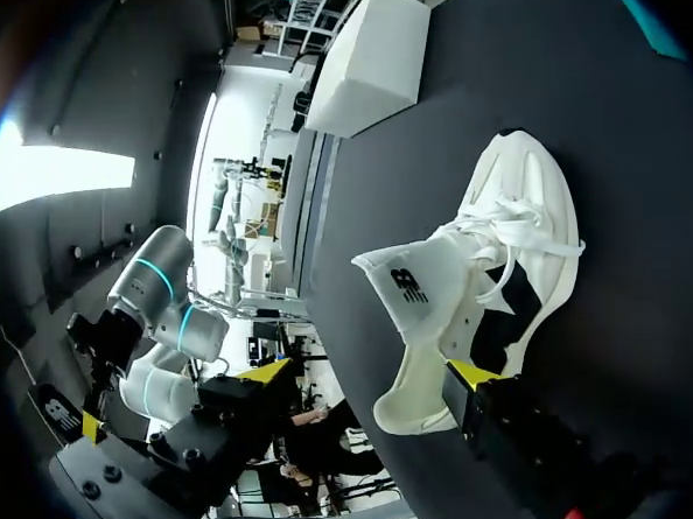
Quick one: depth of the shoe at (494, 267)? Use m.
About 0.14 m
Is the gap between the camera and the spot at (401, 390) smaller than 0.1 m? (yes/no)
No
Where along the depth axis is the spot at (254, 324), counting from the camera? Use m.
About 2.32 m
Which one's further back, the spot at (202, 132) or the spot at (221, 172)?
The spot at (202, 132)
What's nearer the camera in this picture, the spot at (316, 202) or the spot at (258, 112)?
The spot at (316, 202)
